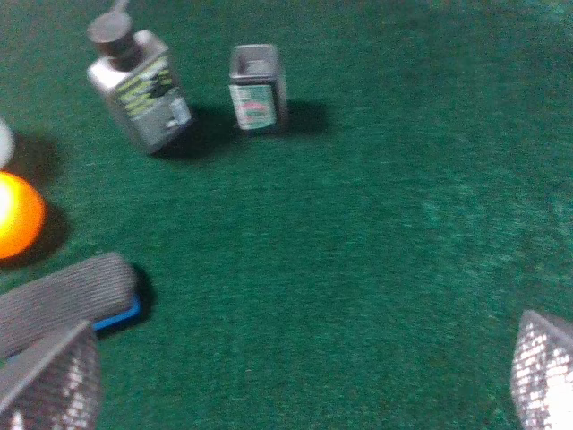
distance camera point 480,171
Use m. 0.492 m or so.
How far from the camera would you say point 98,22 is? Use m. About 0.431 m.
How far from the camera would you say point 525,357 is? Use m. It's roughly 0.109 m from the lens.
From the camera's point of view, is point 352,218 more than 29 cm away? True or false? True
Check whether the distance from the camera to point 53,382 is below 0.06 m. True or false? False
